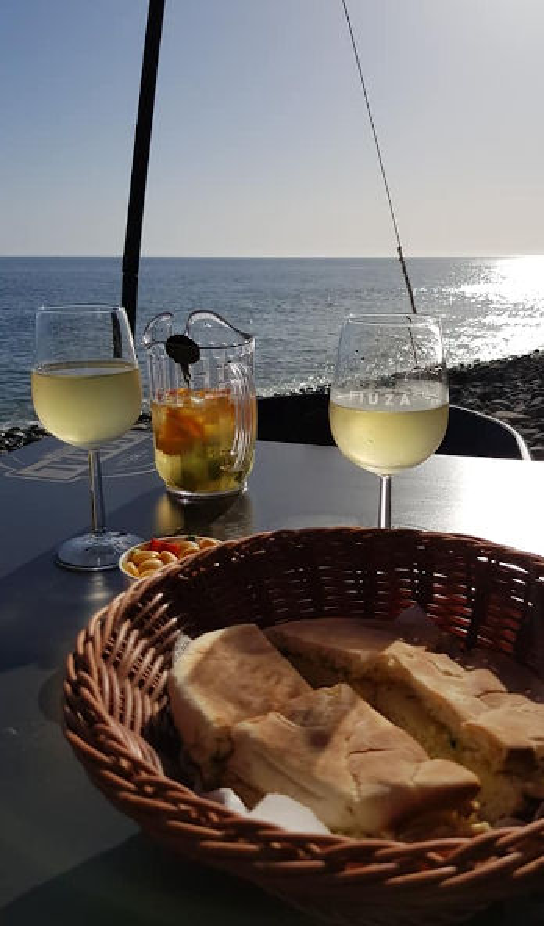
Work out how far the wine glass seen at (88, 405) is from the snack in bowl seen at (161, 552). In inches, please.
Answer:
5.5 in
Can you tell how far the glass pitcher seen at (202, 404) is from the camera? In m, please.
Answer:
1.158 m
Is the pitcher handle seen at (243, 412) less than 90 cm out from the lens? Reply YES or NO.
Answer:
NO
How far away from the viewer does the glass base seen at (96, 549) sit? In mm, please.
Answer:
1036 mm
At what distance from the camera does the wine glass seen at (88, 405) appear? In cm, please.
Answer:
102.3 cm
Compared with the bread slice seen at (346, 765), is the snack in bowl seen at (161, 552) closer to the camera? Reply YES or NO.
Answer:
NO
